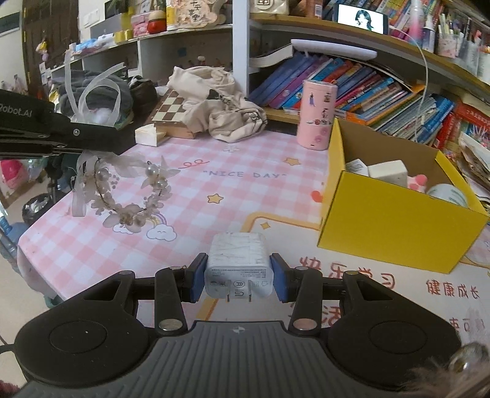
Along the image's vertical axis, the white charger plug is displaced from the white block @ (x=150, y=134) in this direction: down.
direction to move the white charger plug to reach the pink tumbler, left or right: right
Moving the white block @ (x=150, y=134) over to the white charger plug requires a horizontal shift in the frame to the right.
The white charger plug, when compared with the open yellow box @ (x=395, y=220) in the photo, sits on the left.
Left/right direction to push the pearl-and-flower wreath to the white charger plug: right.
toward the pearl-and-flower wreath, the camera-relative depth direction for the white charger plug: farther
